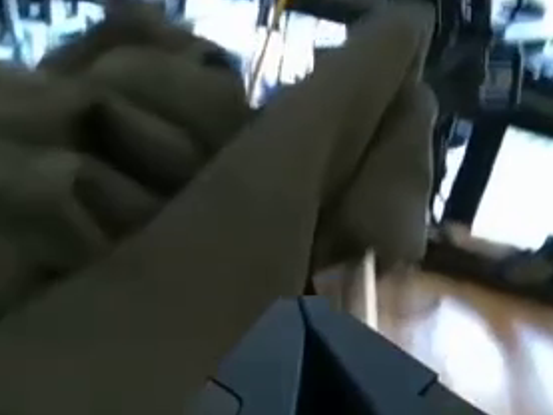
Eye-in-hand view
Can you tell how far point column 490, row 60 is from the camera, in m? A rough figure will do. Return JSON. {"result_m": 0.56}
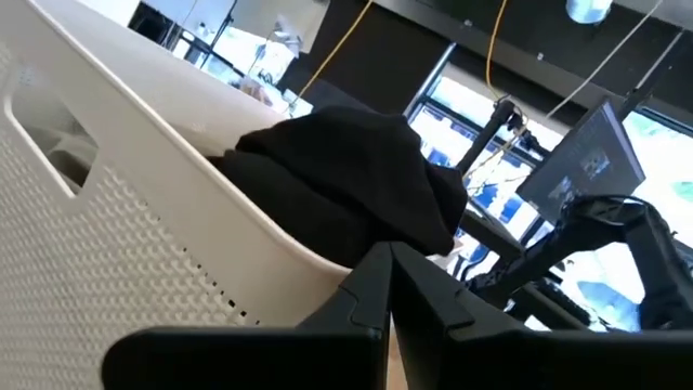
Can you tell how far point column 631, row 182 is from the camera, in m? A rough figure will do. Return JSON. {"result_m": 1.19}
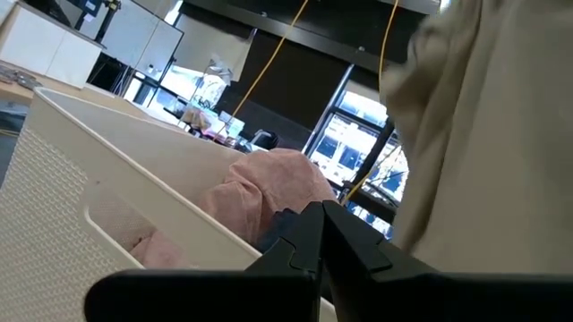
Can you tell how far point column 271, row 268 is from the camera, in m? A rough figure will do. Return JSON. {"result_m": 0.06}
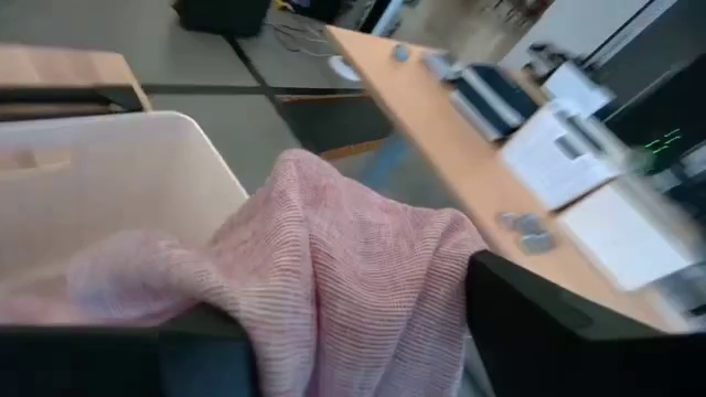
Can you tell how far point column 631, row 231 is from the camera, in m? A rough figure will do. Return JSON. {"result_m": 0.96}
